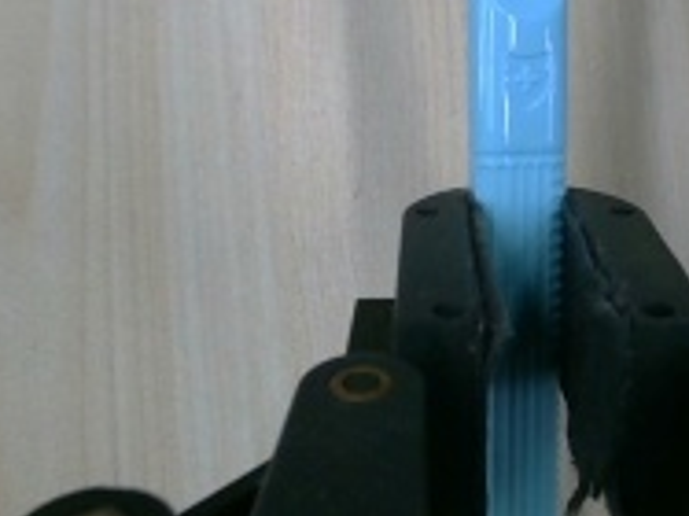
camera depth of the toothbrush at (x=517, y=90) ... 8.0 centimetres
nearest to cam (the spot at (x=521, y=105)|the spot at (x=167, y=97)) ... the spot at (x=521, y=105)
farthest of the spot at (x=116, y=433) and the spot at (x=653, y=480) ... the spot at (x=116, y=433)
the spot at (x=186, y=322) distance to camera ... 15.9 centimetres
